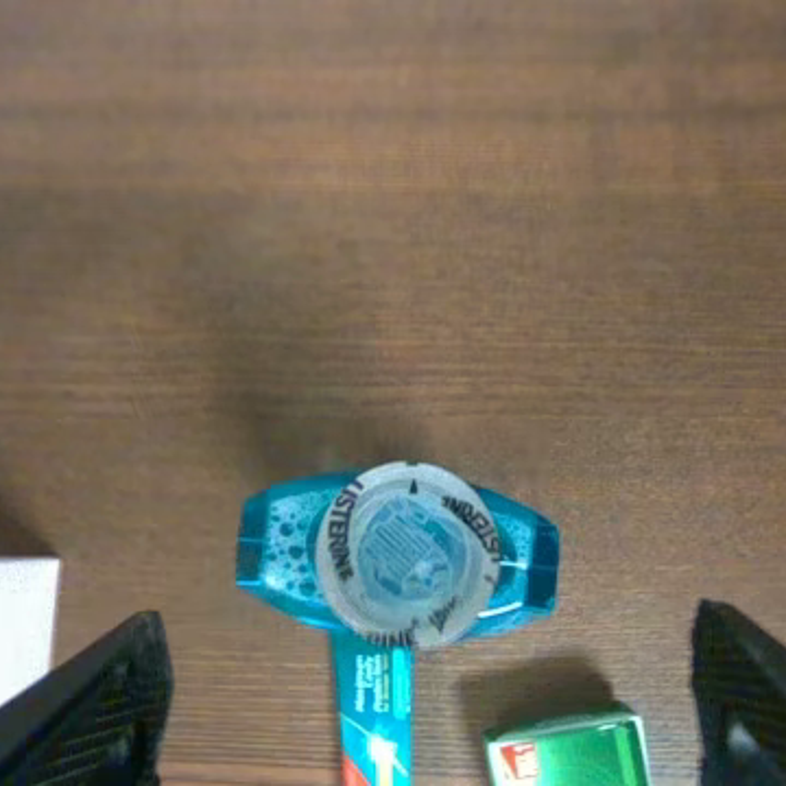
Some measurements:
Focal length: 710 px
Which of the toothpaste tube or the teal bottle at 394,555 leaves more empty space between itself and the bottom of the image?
the teal bottle
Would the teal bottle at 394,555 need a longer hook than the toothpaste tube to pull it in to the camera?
no
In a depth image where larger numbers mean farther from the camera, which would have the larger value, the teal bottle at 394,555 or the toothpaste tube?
the toothpaste tube
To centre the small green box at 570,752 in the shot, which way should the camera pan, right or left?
right
